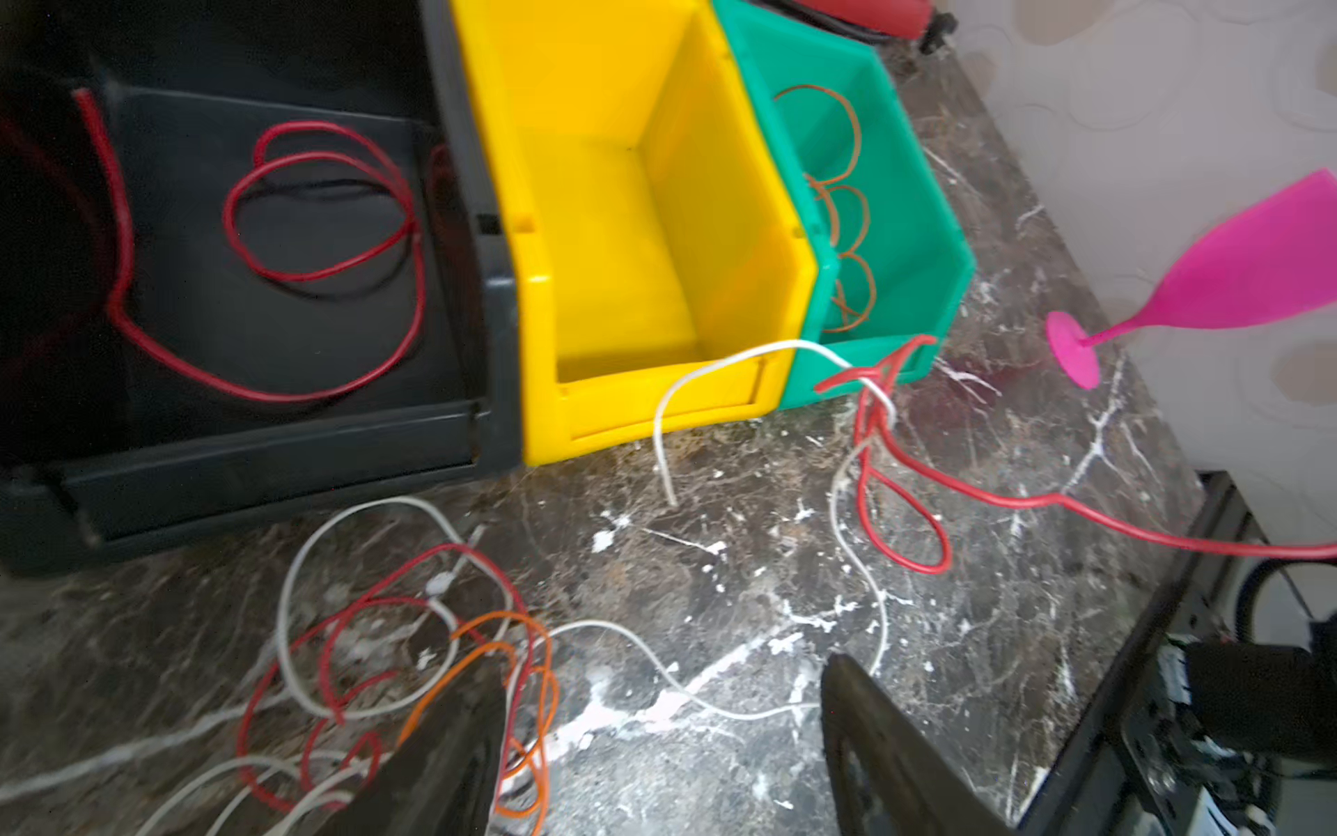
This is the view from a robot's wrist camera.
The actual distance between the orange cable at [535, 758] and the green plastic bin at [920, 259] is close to 28.8 centimetres.
